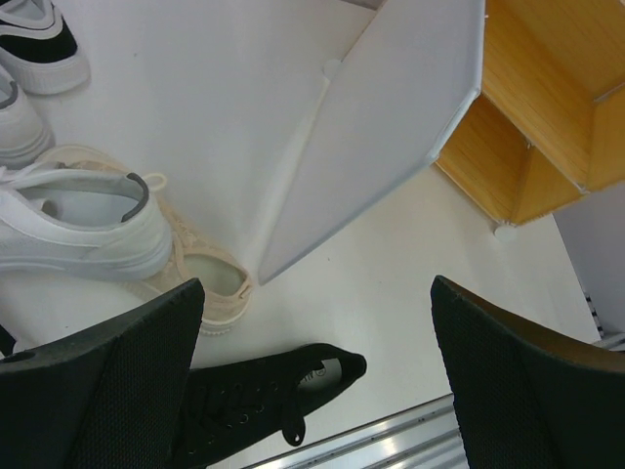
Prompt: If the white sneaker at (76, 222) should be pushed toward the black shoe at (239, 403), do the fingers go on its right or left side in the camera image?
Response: left

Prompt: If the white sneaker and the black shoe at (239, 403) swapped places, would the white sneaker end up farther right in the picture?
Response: yes

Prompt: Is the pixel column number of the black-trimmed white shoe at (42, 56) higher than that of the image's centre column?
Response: no

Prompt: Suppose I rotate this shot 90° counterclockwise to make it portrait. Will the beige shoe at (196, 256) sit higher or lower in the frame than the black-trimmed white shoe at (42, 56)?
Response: higher

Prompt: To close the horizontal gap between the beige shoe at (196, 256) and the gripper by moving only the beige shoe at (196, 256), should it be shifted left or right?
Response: right

